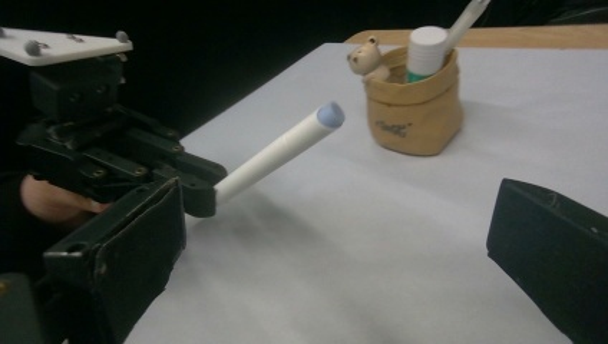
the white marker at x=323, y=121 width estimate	0.5 in.
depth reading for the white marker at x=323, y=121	5.5 in.
